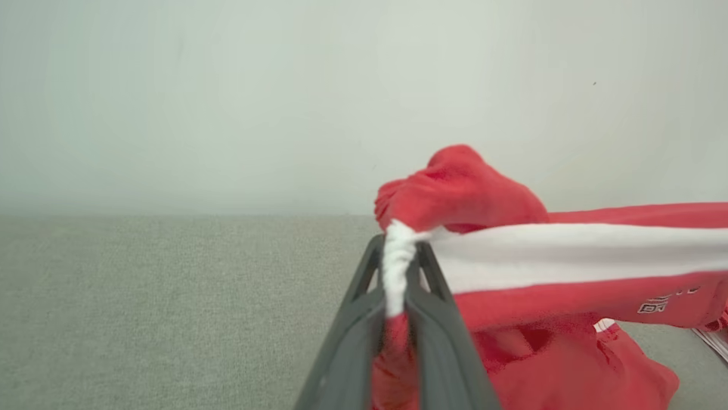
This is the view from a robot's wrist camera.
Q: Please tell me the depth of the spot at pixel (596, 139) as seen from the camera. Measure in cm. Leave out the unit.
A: 67.2
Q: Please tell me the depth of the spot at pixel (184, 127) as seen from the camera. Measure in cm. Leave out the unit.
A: 44.5
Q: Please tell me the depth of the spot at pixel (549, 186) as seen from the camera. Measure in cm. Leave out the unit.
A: 69.4
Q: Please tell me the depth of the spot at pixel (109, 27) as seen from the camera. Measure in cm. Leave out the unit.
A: 37.7
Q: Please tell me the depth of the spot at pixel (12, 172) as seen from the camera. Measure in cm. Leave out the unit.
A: 40.7
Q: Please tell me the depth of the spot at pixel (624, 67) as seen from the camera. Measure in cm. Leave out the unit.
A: 60.7
